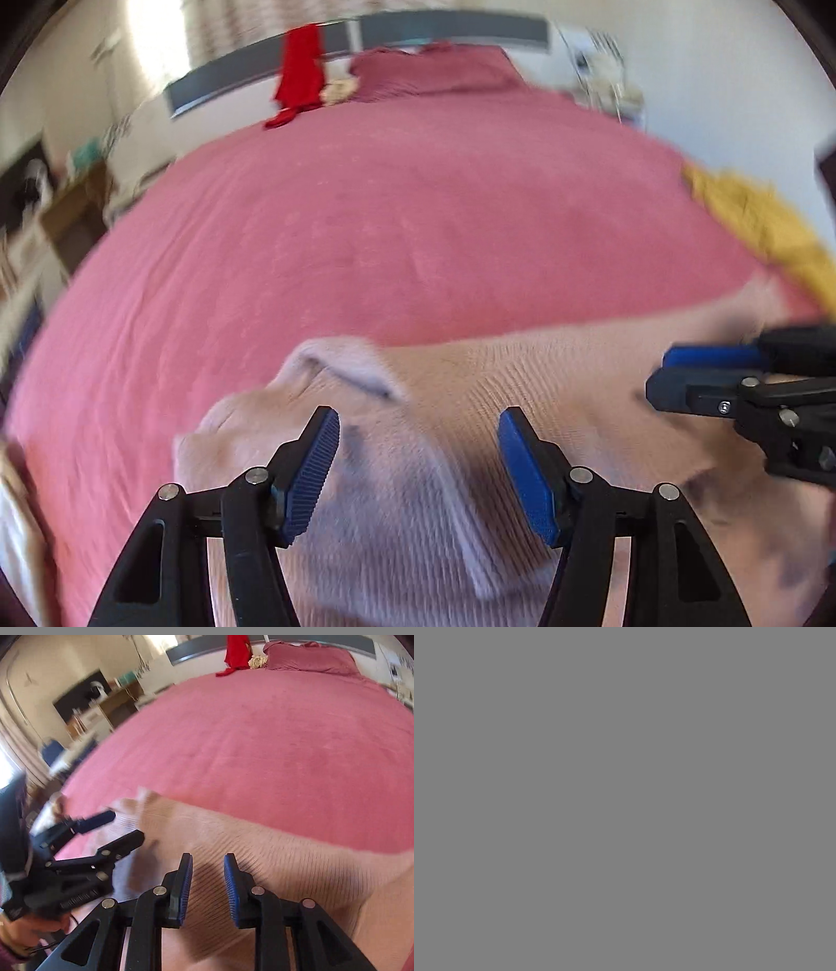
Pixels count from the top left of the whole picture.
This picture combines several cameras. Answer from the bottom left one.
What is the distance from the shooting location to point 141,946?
0.135 ft

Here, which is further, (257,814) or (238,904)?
(257,814)

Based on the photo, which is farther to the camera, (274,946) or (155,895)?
(155,895)

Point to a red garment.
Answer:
(236,647)

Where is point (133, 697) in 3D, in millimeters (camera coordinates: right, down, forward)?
(-833, -1230, 1593)

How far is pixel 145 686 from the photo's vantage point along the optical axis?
62.13 inches

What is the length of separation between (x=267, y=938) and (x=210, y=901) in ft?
0.275

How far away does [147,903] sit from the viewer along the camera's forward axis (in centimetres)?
6.6

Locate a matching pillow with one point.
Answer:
(310, 657)

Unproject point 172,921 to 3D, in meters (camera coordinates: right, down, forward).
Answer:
(-0.015, 0.053, 0.063)

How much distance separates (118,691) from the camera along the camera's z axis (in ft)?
4.727

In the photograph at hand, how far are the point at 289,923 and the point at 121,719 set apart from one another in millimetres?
2038

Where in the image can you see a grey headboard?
(319, 636)

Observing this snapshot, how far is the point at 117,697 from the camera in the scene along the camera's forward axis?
4.780 ft

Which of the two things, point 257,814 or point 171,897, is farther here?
point 257,814

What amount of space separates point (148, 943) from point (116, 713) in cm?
202.7

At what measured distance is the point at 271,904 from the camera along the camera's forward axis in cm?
6.5

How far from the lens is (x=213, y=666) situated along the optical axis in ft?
3.968

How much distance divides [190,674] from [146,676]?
0.572m

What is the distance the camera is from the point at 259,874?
122mm
